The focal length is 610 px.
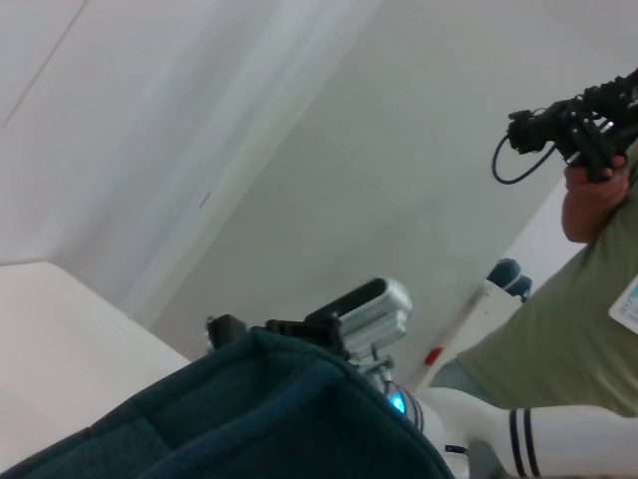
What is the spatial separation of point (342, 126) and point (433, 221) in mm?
343

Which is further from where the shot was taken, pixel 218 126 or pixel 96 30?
pixel 218 126

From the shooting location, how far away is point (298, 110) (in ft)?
4.871

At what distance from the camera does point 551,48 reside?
61.19 inches

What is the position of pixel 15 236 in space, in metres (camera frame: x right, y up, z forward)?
(-0.330, 0.007, 0.682)

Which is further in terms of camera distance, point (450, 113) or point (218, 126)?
point (450, 113)

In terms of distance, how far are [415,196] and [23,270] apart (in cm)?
106.4

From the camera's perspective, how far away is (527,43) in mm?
1552

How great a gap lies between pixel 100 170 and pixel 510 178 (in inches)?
44.80

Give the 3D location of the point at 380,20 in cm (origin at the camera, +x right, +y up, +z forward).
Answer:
(17.0, 55.7, 153.5)

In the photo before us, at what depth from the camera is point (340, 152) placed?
61.66 inches

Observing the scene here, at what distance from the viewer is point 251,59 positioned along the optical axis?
3.146 feet

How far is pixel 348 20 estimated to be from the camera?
1.337 meters

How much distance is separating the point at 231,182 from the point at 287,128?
0.243 m

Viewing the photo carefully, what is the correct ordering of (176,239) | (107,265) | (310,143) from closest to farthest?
(107,265)
(176,239)
(310,143)

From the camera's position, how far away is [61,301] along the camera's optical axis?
0.721 m

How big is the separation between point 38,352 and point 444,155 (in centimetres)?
119.8

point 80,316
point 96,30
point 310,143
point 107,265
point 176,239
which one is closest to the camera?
point 96,30

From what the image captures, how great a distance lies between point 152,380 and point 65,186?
0.245 metres

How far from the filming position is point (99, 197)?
31.67 inches

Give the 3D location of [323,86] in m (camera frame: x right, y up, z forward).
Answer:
(0.028, 0.395, 1.542)

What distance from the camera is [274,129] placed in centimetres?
138.7

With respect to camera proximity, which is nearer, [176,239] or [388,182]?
[176,239]
